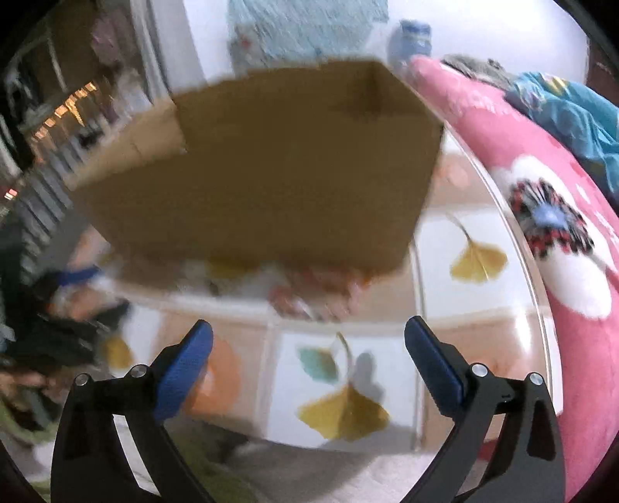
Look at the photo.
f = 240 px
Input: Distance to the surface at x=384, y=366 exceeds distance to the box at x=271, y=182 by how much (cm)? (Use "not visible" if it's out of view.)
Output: 2.4
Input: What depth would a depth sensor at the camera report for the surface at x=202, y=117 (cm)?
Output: 28.5
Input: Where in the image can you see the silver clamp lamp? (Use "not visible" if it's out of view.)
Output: not visible
